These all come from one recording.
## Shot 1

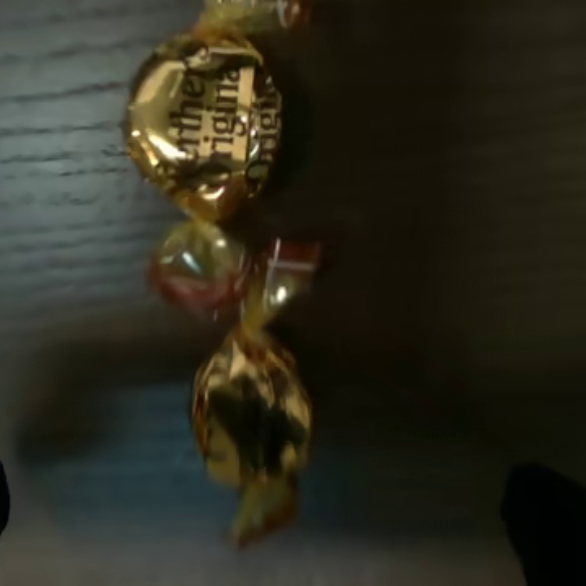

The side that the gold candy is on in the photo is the left.
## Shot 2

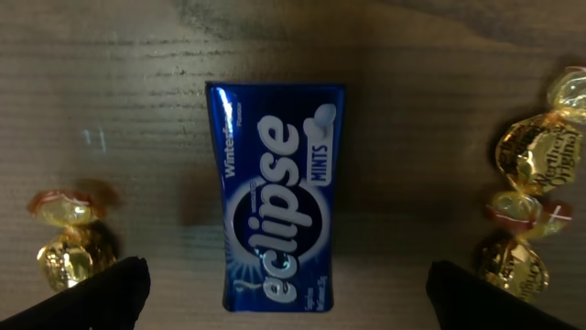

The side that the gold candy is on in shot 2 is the right.
